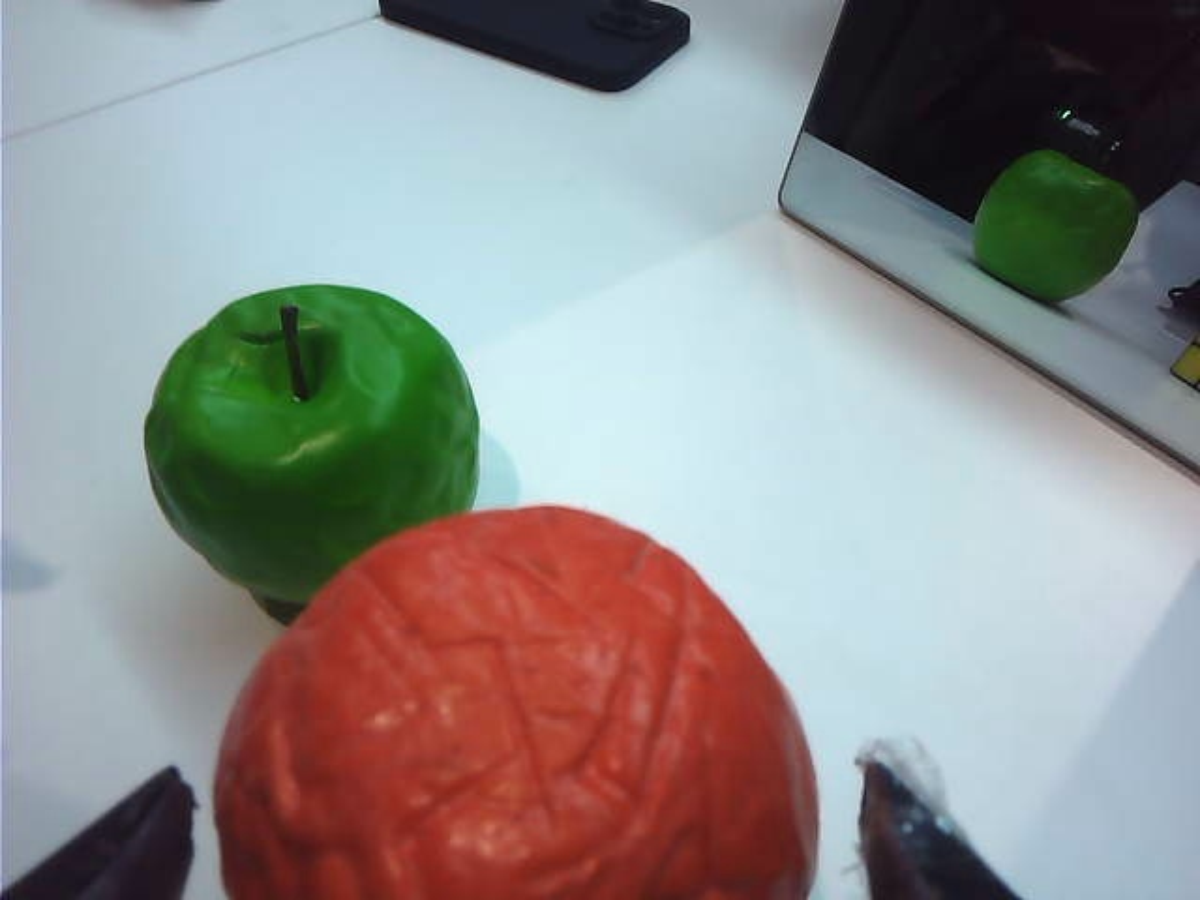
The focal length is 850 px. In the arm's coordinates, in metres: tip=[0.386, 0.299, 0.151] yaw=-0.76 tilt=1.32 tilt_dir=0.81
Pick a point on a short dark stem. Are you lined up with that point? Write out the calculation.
Short dark stem: at (289, 314)
Where the gripper would land if lowered vertically: (531, 779)
Error right in the picture ≈ -0.068 m
Error up in the picture ≈ 0.116 m
Picture right, in the arm's axes = (cos(yaw), sin(yaw)) = (cos(-0.76), sin(-0.76)) = (0.725, -0.689)
Picture up, in the arm's axes = (-sin(yaw), cos(yaw)) = (0.689, 0.725)
Move = error right · picture right + error up · picture up = -0.068 · (0.725, -0.689) + 0.116 · (0.689, 0.725) = (0.031, 0.131) m
Target = tip + move = (0.386, 0.299) + (0.031, 0.131) = (0.417, 0.430) m
Distance to move = √(0.031² + 0.131²) = 0.135 m
Lined up (within 0.02 m)? 0.135 ≥ 0.02, so no
